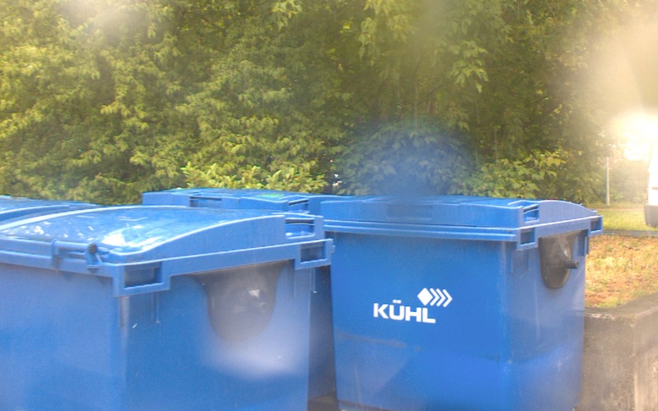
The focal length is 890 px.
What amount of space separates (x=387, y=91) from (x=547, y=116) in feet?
6.64

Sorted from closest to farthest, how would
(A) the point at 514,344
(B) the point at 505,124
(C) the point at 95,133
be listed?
(A) the point at 514,344 < (C) the point at 95,133 < (B) the point at 505,124

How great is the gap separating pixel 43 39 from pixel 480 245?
723 centimetres

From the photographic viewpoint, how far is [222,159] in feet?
27.9

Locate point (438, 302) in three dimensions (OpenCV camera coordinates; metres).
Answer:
(0.52, 0.44, 4.24)

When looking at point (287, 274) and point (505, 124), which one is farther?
point (505, 124)

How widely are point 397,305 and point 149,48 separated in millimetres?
5217

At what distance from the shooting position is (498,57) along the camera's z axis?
8.66 meters

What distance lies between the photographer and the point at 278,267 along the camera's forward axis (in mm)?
3239

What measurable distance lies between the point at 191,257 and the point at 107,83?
6.65m

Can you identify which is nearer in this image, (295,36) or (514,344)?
(514,344)

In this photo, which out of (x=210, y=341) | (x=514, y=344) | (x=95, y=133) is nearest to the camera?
(x=210, y=341)

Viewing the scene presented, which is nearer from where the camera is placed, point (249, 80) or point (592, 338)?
point (592, 338)

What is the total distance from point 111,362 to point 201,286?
0.37 m

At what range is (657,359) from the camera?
4687 mm

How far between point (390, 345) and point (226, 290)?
1617 millimetres

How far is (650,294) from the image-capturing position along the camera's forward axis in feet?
17.6

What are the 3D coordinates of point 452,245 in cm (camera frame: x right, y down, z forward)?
(58, 18, 416)

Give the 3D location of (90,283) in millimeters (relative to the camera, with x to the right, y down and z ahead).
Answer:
(-759, 237, 2896)

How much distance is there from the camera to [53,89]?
27.8 ft

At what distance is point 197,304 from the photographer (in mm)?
2995

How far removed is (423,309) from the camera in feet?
14.1

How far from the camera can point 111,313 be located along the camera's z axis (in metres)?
2.84
